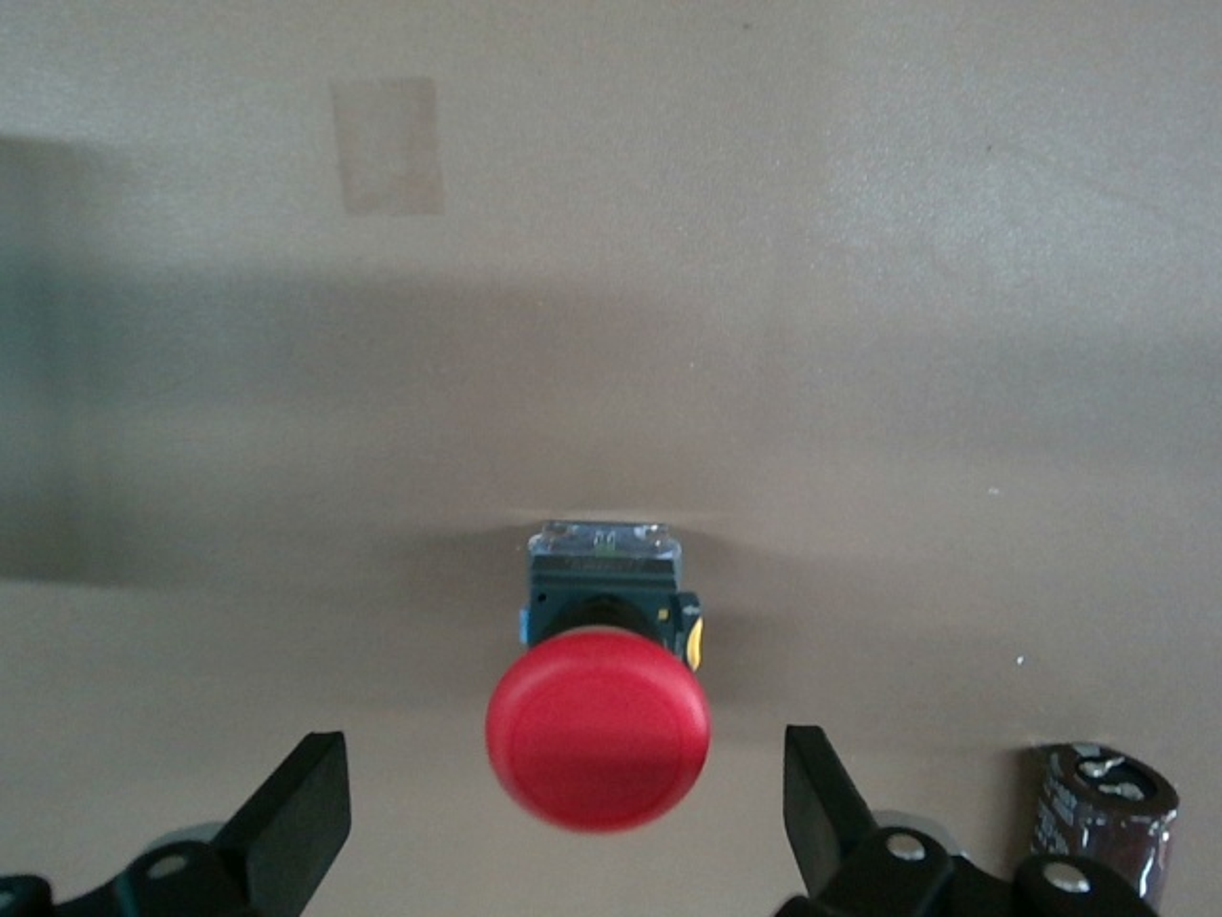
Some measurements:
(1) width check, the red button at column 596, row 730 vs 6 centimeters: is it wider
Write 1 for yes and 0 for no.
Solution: 0
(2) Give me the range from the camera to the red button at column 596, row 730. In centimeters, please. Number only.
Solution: 12.4
